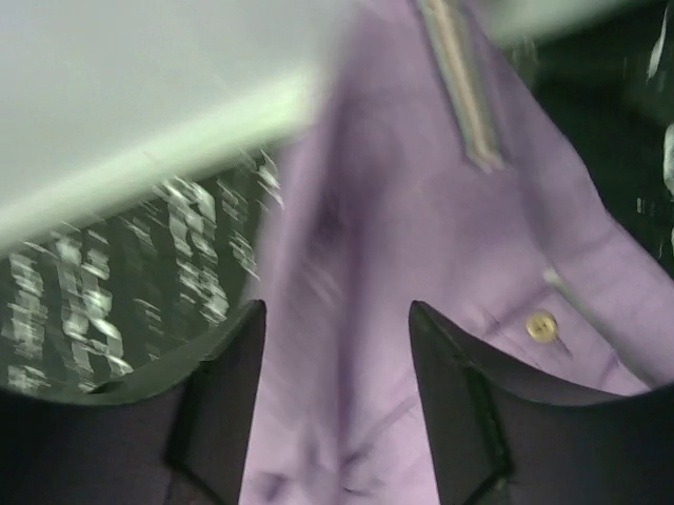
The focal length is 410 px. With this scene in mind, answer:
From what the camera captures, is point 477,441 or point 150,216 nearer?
point 477,441

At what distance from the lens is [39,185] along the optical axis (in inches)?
14.79

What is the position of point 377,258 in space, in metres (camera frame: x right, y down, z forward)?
(0.023, 0.001, 0.257)

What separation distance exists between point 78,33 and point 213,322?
0.227 meters

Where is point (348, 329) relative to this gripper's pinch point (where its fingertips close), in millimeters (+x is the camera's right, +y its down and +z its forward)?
(6, 27, 116)

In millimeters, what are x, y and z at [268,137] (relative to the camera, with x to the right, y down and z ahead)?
(-54, -88, 304)

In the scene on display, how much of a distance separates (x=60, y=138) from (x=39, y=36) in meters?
0.073

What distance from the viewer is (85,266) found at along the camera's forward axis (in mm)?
394

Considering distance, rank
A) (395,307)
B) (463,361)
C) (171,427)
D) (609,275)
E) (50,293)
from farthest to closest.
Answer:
(50,293), (395,307), (609,275), (463,361), (171,427)

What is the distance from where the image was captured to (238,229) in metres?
0.319

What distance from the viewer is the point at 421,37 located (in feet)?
0.744

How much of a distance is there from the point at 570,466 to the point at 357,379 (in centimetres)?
21.8

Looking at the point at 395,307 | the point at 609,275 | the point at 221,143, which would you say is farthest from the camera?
the point at 221,143

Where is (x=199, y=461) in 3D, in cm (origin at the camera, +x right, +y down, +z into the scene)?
(-2.9, 4.2, 8.3)

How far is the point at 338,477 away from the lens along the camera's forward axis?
275mm

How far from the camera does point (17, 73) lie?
0.299 meters

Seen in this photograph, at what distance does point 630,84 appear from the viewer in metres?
0.214

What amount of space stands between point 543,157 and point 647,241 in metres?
0.070

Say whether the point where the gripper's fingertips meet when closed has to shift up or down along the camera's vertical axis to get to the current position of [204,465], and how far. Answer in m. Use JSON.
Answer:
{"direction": "down", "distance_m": 0.024}

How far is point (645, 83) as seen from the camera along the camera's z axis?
0.212 metres

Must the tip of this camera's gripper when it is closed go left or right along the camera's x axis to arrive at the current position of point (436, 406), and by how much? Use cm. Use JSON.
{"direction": "right", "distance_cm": 2.8}

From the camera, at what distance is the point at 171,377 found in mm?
82

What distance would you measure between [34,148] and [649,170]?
434 mm

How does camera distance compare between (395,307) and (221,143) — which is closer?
(395,307)

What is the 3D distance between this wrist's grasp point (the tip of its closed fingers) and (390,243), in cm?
11.3

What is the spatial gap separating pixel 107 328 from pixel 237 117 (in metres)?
0.236

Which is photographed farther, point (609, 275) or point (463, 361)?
point (609, 275)
